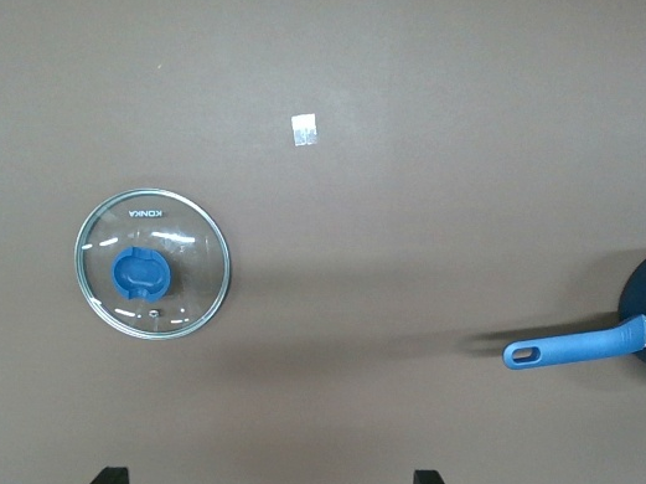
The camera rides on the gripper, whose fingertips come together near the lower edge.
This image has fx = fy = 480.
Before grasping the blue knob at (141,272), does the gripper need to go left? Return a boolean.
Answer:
true
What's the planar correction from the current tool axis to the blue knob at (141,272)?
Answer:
To line the gripper up with the blue knob at (141,272) in its own frame, it should move 16.1 cm to the left and 5.8 cm up.
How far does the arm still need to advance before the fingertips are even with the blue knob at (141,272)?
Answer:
To be level with the blue knob at (141,272), the gripper must still advance 34.9 cm.
